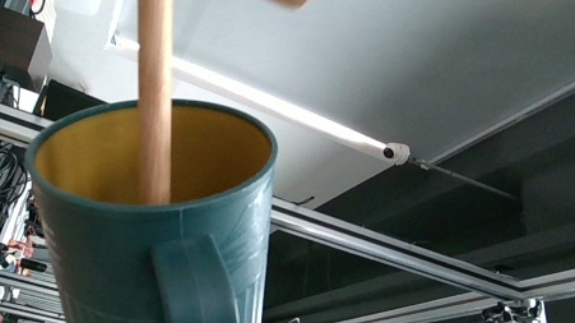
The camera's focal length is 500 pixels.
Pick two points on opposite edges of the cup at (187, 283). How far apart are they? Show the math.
Physical size ≈ 6.5 cm
Edge pixels: (53, 271), (261, 290)
Apparent size = √((261 - 53)² + (290 - 271)²) = 209 px
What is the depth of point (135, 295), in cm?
14.0
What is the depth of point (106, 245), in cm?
13.3
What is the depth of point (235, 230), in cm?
13.9
